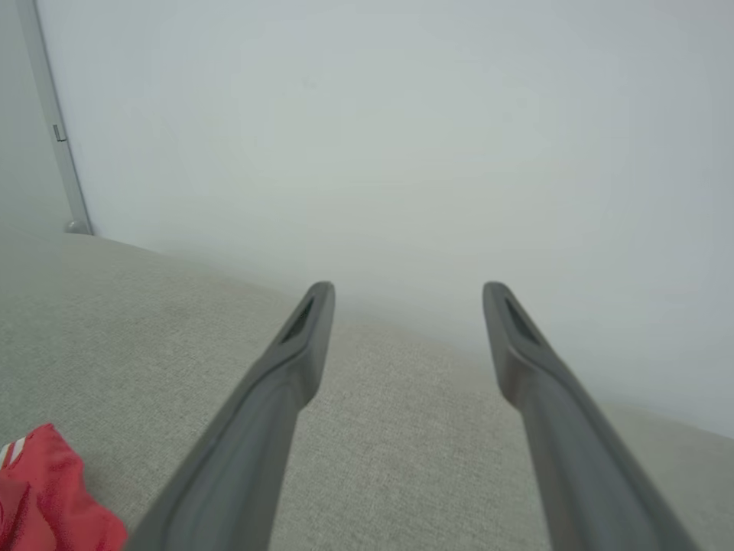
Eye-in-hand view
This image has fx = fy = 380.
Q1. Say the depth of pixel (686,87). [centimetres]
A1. 36.3 centimetres.

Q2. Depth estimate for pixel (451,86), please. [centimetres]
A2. 47.7 centimetres.

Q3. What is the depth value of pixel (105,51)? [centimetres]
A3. 73.8 centimetres.

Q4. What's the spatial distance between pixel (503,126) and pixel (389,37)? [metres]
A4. 0.195 metres.

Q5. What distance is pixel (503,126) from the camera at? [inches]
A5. 18.3 inches.

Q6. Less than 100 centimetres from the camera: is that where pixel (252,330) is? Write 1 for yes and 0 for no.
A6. 1

